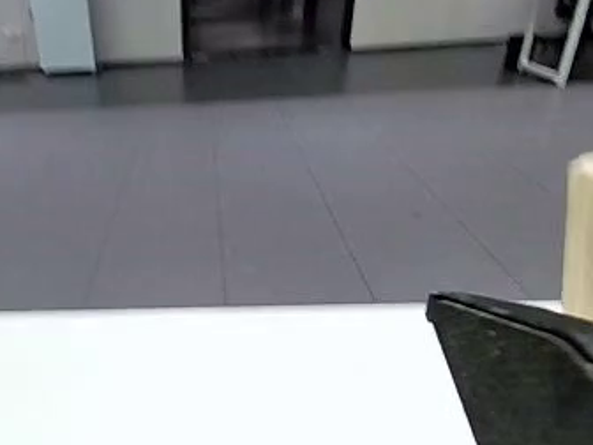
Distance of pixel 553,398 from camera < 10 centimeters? yes
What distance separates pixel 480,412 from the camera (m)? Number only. 0.087
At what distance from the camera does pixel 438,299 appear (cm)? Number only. 10.0
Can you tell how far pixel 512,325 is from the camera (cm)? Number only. 8.1
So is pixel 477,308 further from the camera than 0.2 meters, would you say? no
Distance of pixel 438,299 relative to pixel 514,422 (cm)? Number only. 2.6
